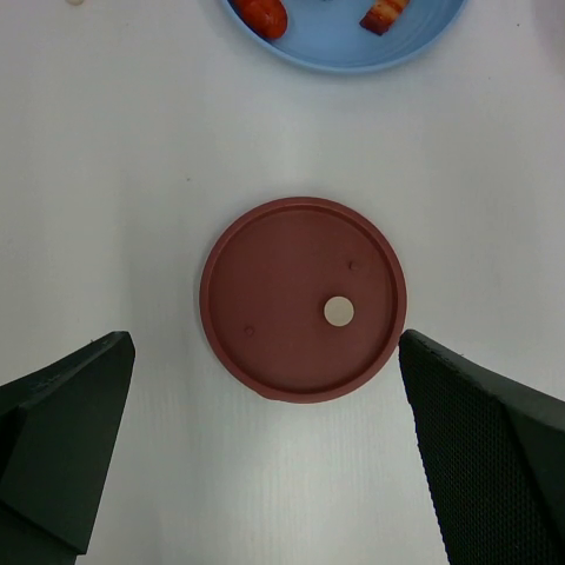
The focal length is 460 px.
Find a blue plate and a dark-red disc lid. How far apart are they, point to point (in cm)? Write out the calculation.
Blue plate: pixel (325, 38), depth ≈ 34.9 cm
Dark-red disc lid: pixel (304, 294), depth ≈ 33.0 cm
Offset in the image plane ≈ 19.6 cm
Depth offset = 34.9 − 33.0 = 1.9 cm
Total distance = √(offset in the image plane² + depth offset²) = √(19.6² + 1.9²) = 19.7 cm
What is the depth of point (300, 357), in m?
0.326
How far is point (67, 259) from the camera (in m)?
0.333
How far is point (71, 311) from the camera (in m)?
0.329
